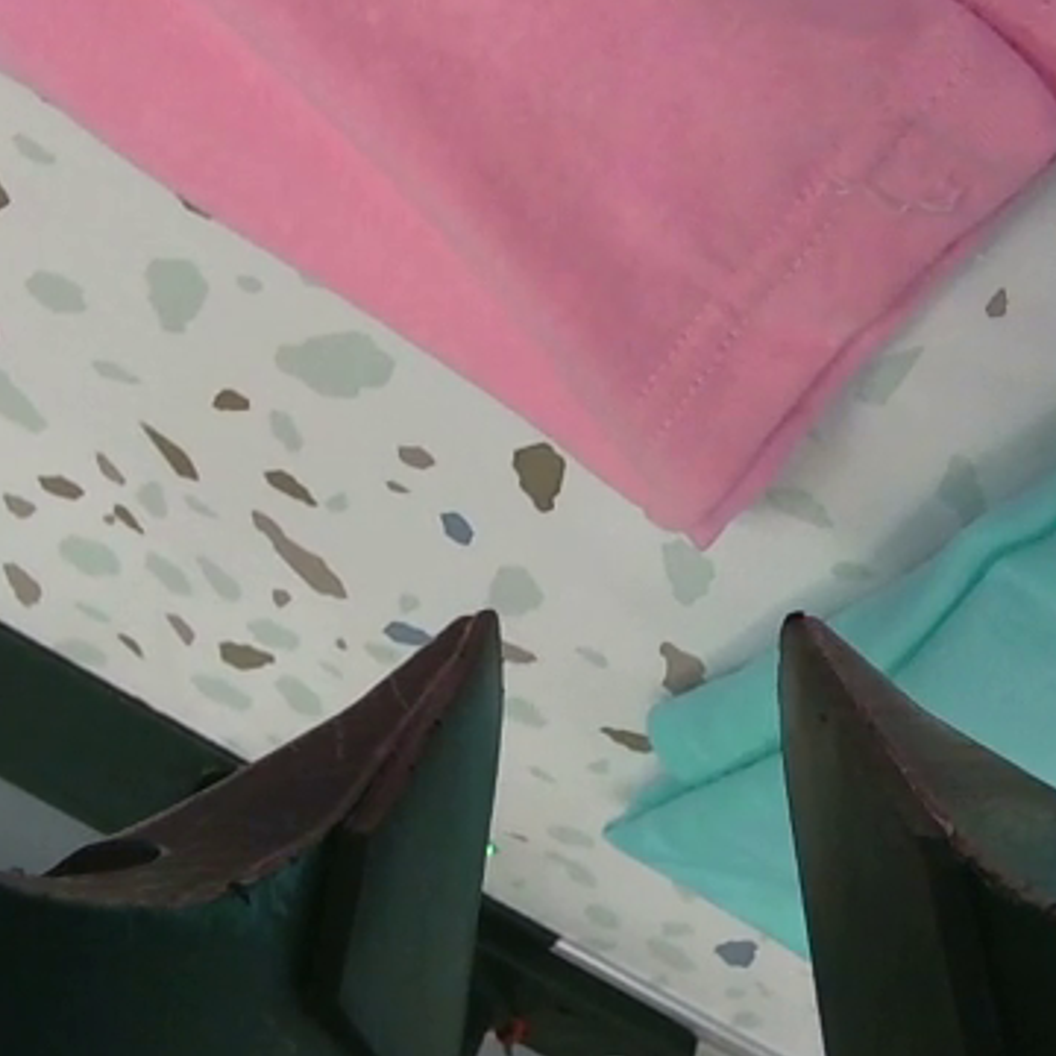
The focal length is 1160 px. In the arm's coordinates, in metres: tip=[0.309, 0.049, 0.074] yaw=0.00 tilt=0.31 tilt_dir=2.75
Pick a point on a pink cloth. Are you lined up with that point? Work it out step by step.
Pink cloth: pixel (629, 83)
Spot straight below the gripper: (744, 362)
Offset right in the picture ≈ -0.022 m
Offset up in the picture ≈ 0.043 m
Picture right, in the arm's axes = (cos(yaw), sin(yaw)) = (cos(0.00), sin(0.00)) = (1.000, 0.000)
Picture up, in the arm's axes = (-sin(yaw), cos(yaw)) = (0.000, 1.000)
Move = offset right × picture right + offset up × picture up = -0.022 × (1.000, 0.000) + 0.043 × (0.000, 1.000) = (-0.022, 0.043) m
New position = tip + move = (0.309, 0.049) + (-0.022, 0.043) = (0.287, 0.092) m
Distance to move = √((-0.022)² + 0.043²) = 0.048 m
Lined up (within 0.02 m)? 0.048 ≥ 0.02, so no
